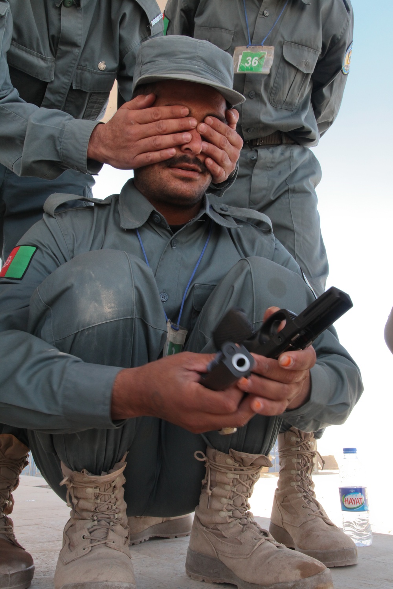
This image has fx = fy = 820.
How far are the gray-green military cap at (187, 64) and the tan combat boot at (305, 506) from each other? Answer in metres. about 0.90 m
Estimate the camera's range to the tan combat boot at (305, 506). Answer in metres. about 1.60 m
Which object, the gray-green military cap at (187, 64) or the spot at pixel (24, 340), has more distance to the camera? the gray-green military cap at (187, 64)
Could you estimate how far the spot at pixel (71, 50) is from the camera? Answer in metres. about 1.97 m
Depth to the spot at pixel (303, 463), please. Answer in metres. about 1.66 m
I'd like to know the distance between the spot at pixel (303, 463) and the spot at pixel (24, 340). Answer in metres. about 0.68 m
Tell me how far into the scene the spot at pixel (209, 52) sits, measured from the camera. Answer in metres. about 1.66 m
